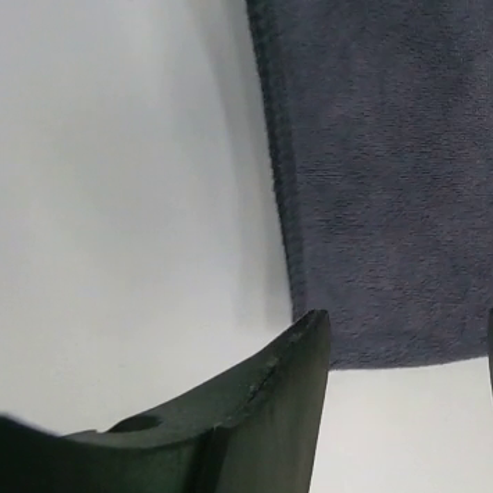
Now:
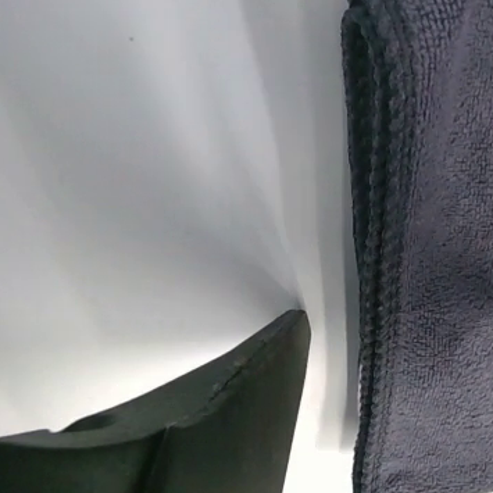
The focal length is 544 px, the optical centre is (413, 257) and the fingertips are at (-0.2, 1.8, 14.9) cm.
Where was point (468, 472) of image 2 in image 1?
[383, 341]
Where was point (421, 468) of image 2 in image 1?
[341, 333]
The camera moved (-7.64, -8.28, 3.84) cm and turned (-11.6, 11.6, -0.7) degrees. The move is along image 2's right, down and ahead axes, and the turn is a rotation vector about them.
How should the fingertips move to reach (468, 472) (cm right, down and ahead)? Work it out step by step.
Same point in image 1: (383, 341)
Lens distortion: small
Without the rotation = (383, 341) rotated by (11.6, -11.6, 0.7) degrees = (270, 230)
Disparity in y = 230 − 472 = -242 px
Pixels from centre = 230 − 257 = -27 px
Depth = (focal length × move down − pixels from centre × move ahead) / disparity = (544 × (-8.28) − (-27) × 3.84) / (-242) = (-4504.32 − (-103.68)) / (-242) = -4400.64 / (-242) = 18.2 cm
Right of the camera = (x − centre x) × depth / focal length = (468 − 413) × 18.2 / 544 = 1.8 cm
Down from the camera = (y − centre y) × depth / focal length = (472 − 257) × 18.2 / 544 = 7.2 cm
From the fingertips = (right, down, depth) − fingertips = (1.8, 7.2, 18.2) − (-0.2, 1.8, 14.9) = (2.0, 5.4, 3.3) cm
Between the fingers? no
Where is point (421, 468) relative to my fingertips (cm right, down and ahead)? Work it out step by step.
Same point in image 1: (341, 333)
Lens distortion: small
Without the rotation = (341, 333) rotated by (11.6, -11.6, 0.7) degrees = (225, 221)
Disparity in y = 221 − 468 = -247 px
Pixels from centre = 221 − 257 = -36 px
Depth = (focal length × move down − pixels from centre × move ahead) / disparity = (544 × (-8.28) − (-36) × 3.84) / (-247) = (-4504.32 − (-138.24)) / (-247) = -4366.08 / (-247) = 17.7 cm
Right of the camera = (x − centre x) × depth / focal length = (421 − 413) × 17.7 / 544 = 0.3 cm
Down from the camera = (y − centre y) × depth / focal length = (468 − 257) × 17.7 / 544 = 6.9 cm
From the fingertips = (right, down, depth) − fingertips = (0.3, 6.9, 17.7) − (-0.2, 1.8, 14.9) = (0.5, 5.1, 2.8) cm
Between the fingers? no
